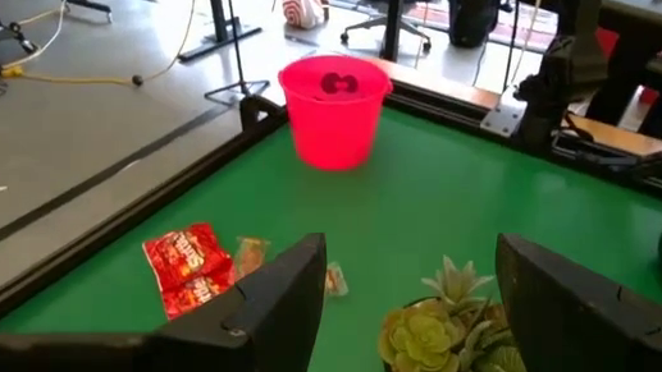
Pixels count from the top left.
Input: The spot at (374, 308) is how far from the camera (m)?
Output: Close to 0.414 m.
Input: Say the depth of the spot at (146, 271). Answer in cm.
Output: Somewhere near 45.2 cm.
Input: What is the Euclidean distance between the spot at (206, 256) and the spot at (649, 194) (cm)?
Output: Roughly 59.0 cm in a straight line.
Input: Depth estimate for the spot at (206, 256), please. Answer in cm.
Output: Somewhere near 45.7 cm.
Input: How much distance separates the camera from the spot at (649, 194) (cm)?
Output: Roughly 54.5 cm from the viewpoint.
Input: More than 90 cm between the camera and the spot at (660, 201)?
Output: no
